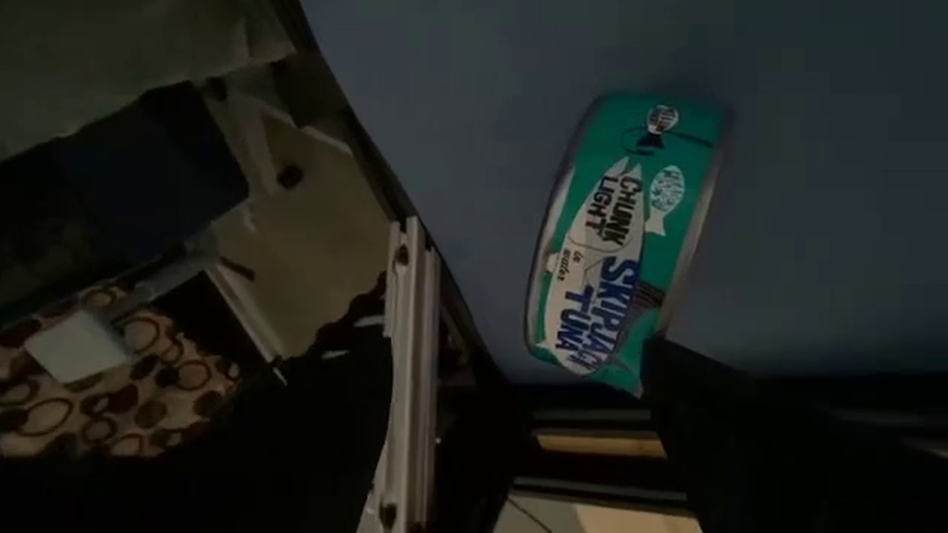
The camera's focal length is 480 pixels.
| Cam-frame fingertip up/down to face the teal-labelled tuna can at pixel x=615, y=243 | up |
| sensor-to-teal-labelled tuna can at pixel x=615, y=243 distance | 11.9 cm |
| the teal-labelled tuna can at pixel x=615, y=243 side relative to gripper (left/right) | right |
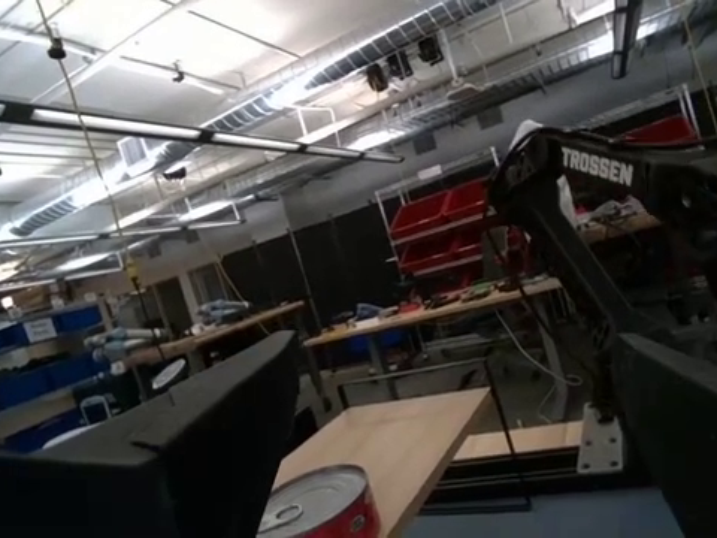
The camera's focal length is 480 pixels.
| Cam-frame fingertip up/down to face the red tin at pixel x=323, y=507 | down |
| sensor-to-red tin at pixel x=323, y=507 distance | 31.9 cm |
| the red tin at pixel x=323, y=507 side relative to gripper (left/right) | left |
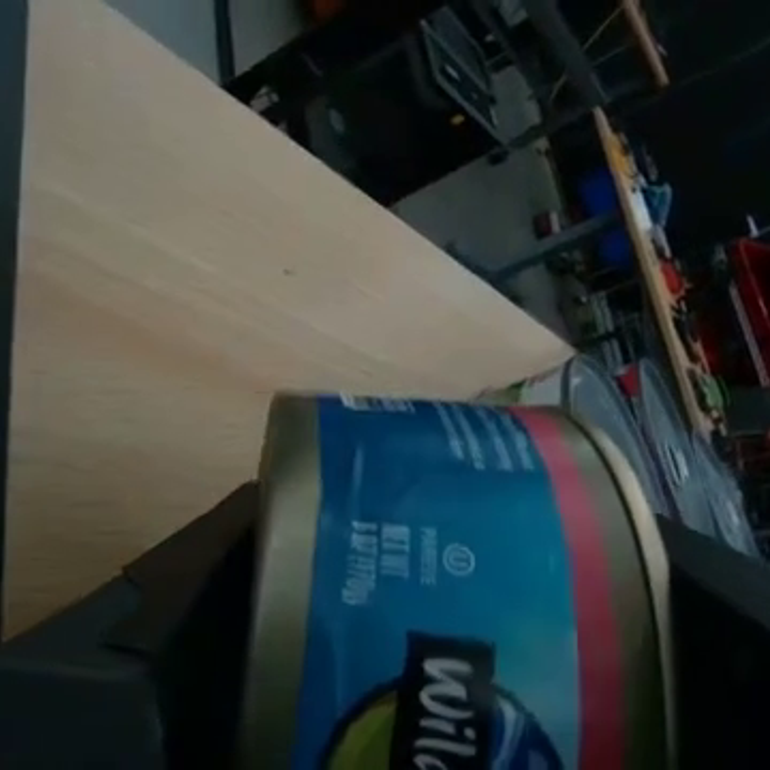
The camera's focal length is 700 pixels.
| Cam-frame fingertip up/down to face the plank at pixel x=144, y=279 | up |
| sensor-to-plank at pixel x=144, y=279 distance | 15.0 cm |
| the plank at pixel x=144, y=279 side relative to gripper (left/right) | left |
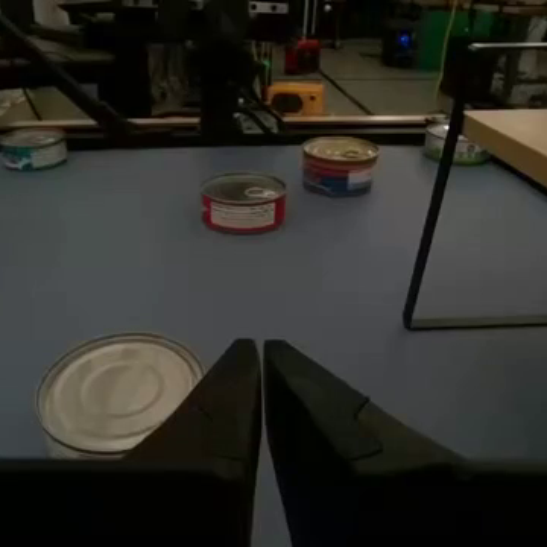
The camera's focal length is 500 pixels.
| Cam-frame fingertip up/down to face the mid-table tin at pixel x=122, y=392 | down |
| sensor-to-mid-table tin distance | 24.4 cm |
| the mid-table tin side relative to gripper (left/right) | left |
